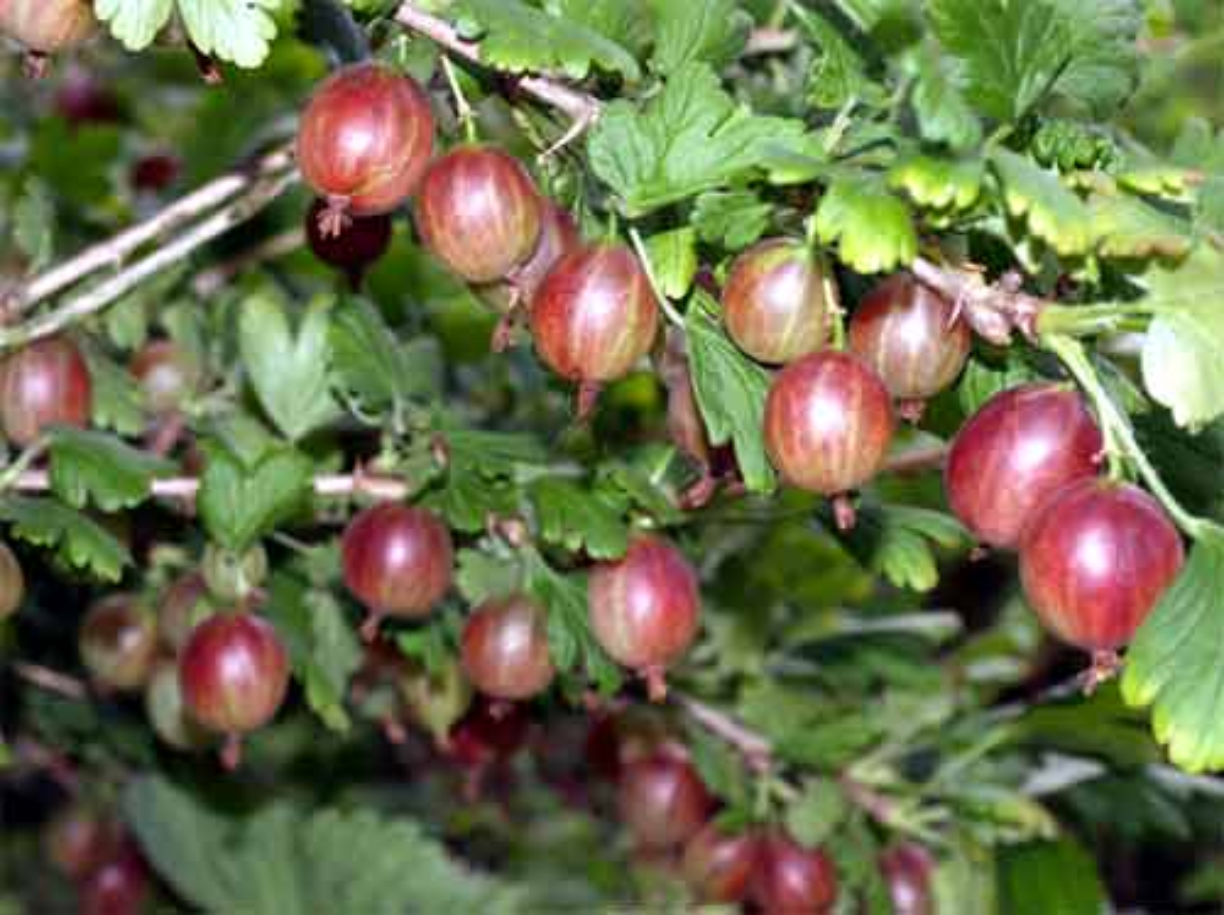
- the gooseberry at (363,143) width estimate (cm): 1.6
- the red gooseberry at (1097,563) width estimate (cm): 1.9
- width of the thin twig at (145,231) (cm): 0.3
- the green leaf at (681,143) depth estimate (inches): 12.2
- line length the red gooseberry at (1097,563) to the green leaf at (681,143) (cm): 7.0
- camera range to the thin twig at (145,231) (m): 0.400
